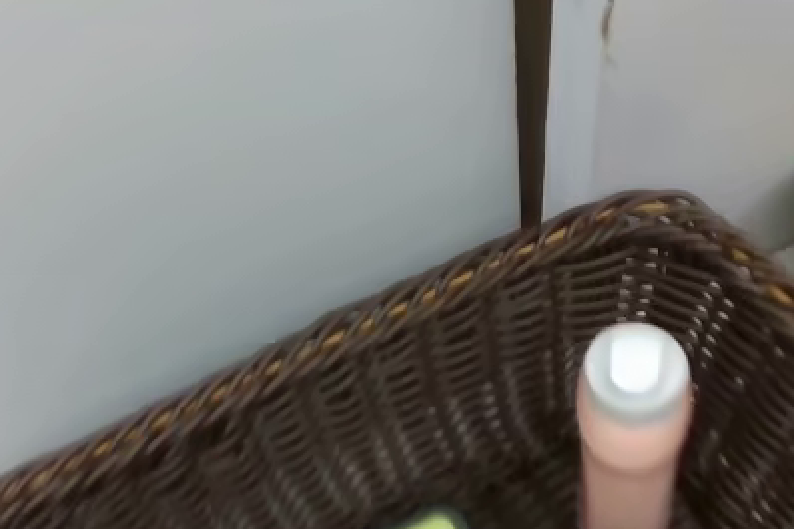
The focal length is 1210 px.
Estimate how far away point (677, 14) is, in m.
0.36
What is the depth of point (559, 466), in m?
0.45
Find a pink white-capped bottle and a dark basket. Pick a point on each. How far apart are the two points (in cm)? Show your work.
Pink white-capped bottle: pixel (633, 402), depth ≈ 33.8 cm
Dark basket: pixel (429, 392), depth ≈ 41.4 cm
Gap in the image plane ≈ 5.2 cm
Depth gap = 41.4 - 33.8 = 7.6 cm
Total distance = sqrt(gap in the image plane^2 + depth gap^2) = sqrt(5.2^2 + 7.6^2) = 9.2 cm
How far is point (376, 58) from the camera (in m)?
0.35
